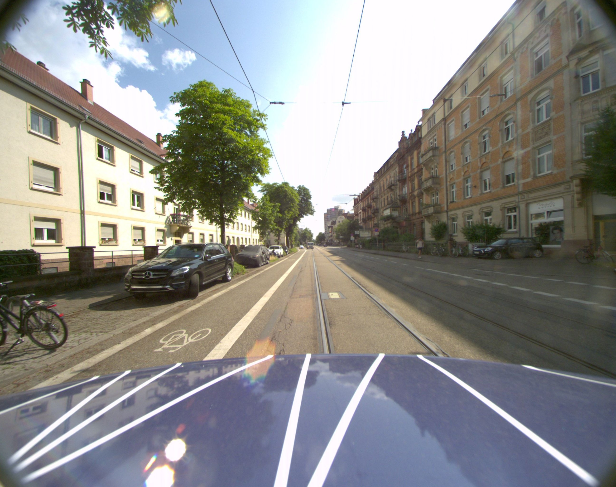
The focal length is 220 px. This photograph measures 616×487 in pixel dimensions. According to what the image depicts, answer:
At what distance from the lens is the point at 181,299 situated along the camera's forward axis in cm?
665

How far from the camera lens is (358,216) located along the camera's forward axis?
7890cm

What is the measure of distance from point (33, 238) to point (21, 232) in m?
0.51

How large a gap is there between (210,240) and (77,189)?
18.4m

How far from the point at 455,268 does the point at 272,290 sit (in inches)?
437

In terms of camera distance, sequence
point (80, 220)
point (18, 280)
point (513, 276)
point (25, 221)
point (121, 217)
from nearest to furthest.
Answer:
1. point (18, 280)
2. point (513, 276)
3. point (25, 221)
4. point (80, 220)
5. point (121, 217)

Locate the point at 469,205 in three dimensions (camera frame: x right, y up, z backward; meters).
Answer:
(17.31, 4.35, -23.30)

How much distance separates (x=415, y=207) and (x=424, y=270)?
27.4 m

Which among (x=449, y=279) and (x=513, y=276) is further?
(x=513, y=276)

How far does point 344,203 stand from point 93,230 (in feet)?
66.1

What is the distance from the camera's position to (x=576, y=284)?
743 cm

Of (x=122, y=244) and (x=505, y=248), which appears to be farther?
(x=122, y=244)

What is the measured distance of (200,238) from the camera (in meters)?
28.6

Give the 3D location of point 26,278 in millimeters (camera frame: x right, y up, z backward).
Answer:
(-9283, -1052, -7095)

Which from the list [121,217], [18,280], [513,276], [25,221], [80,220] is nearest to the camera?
[18,280]

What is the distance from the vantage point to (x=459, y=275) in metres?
9.93

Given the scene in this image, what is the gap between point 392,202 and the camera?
45.6 m

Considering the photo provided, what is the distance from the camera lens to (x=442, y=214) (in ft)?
92.7

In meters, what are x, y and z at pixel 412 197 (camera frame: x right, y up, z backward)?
(17.48, 8.21, -36.61)

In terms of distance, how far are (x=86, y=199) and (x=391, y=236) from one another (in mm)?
32111

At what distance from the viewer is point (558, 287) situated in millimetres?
6964

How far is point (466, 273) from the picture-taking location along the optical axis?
10.6 metres
